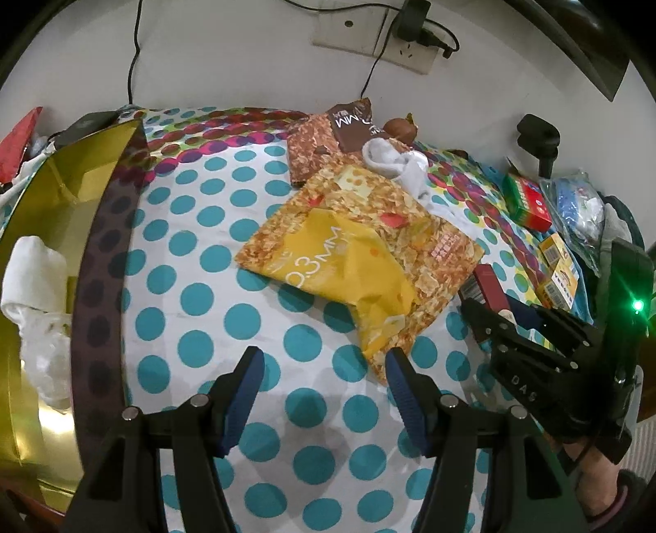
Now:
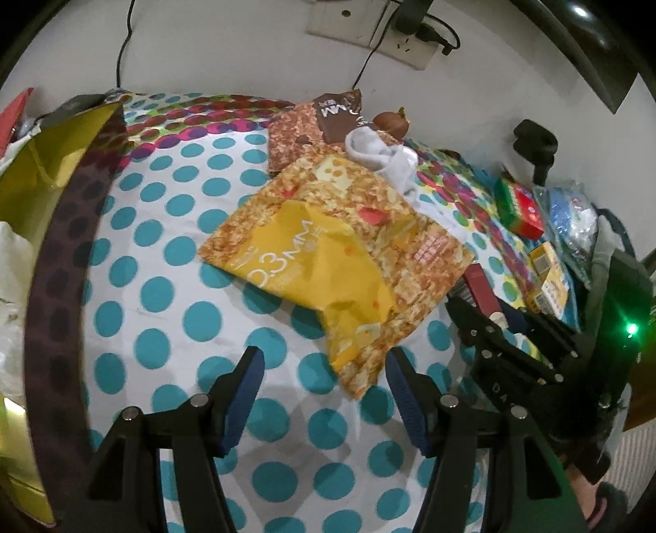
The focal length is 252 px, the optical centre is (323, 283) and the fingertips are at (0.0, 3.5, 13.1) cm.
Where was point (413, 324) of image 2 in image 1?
[433, 315]
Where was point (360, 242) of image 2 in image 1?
[383, 243]
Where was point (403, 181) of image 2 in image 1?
[417, 187]
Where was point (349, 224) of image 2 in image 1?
[373, 228]
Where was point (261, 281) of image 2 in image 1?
[298, 281]
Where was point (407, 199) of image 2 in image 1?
[421, 202]
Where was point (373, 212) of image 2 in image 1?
[393, 216]
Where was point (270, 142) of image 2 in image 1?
[290, 154]
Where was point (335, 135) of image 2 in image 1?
[351, 144]
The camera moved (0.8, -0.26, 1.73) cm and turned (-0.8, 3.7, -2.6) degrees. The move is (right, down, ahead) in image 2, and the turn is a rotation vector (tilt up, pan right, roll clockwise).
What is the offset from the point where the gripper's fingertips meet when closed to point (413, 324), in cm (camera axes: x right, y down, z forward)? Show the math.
Same point in image 1: (433, 315)
Lens distortion: small
Without the rotation = (433, 315) rotated by (0.8, -3.7, 2.6) degrees = (413, 315)
Parallax in y = 315 - 324 = -9 px, too small to triangulate
Depth by eye ≈ 14.5 cm
Right of the camera ≈ 5.5 cm
Down from the camera ≈ 2.5 cm
Offset = (right, down, depth) - fingertips = (5.5, 2.5, 14.5) - (0.0, 3.5, 13.1) = (5.5, -1.0, 1.4) cm
Would the fingertips close on that exact spot? no
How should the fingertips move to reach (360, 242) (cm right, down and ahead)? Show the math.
Same point in image 1: (383, 243)
Lens distortion: small
Without the rotation = (383, 243) rotated by (0.8, -3.7, 2.6) degrees = (368, 242)
Parallax in x = 368 - 360 = 8 px, too small to triangulate
Depth by eye ≈ 13.0 cm
Right of the camera = (x - centre x) · depth / focal length = (360 - 323) · 13.0 / 252 = 1.9 cm
Down from the camera = (y - centre y) · depth / focal length = (242 - 283) · 13.0 / 252 = -2.1 cm
Offset = (right, down, depth) - fingertips = (1.9, -2.1, 13.0) - (0.0, 3.5, 13.1) = (1.9, -5.6, -0.1) cm
Would the fingertips close on that exact spot? no
